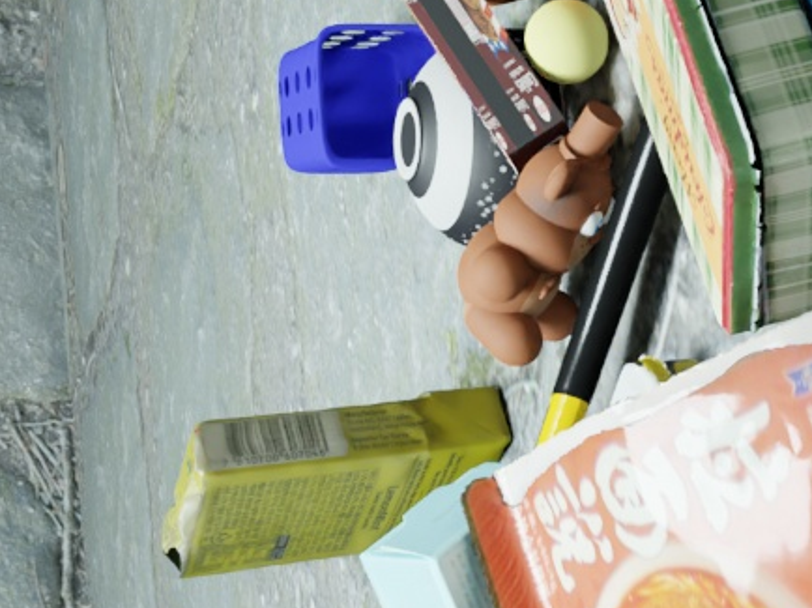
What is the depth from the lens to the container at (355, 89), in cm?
105.8
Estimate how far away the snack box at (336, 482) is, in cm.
96.9
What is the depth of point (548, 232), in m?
0.784
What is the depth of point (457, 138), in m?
0.878
